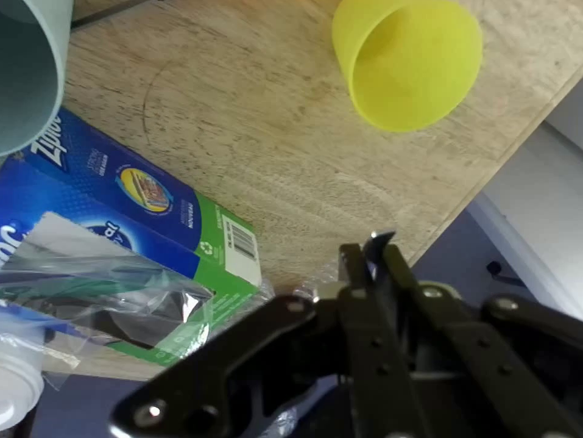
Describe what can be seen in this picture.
A dark gripper reaches over a wooden table that holds a yellow cup, a grey-blue cup, an open blue and green Ziploc box with clear plastic sticking out, and part of a white-capped container.
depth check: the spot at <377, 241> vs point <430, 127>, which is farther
point <430, 127>
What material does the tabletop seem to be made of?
Light-coloured wood
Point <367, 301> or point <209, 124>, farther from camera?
point <209, 124>
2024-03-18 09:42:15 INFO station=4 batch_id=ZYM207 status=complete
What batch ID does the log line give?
The batch ID is ZYM207.
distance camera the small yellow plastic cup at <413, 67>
0.277m
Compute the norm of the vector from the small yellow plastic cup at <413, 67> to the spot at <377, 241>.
0.161m
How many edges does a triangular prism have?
A triangular prism has nine edges.
